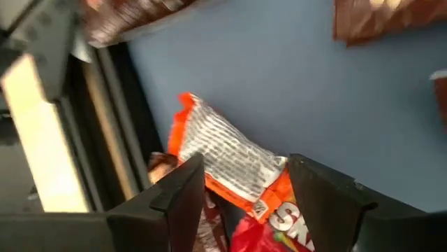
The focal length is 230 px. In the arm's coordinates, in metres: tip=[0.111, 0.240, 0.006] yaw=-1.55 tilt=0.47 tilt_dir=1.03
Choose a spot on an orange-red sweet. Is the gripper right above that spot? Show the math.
Orange-red sweet: at (209, 139)
Spot straight below the gripper: (245, 167)
Gap right in the picture: about -0.017 m
Gap up in the picture: about 0.013 m
Picture right, in the arm's axes = (cos(yaw), sin(yaw)) = (cos(-1.55), sin(-1.55)) = (0.021, -1.000)
Picture up, in the arm's axes = (-sin(yaw), cos(yaw)) = (1.000, 0.021)
Move = gap right * picture right + gap up * picture up = -0.017 * (0.021, -1.000) + 0.013 * (1.000, 0.021) = (0.013, 0.017) m
Goal = tip + move = (0.111, 0.240) + (0.013, 0.017) = (0.124, 0.257) m
Distance to move = sqrt(0.013^2 + 0.017^2) = 0.021 m
Lined up (within 0.02 m)? 0.021 >= 0.02, so no
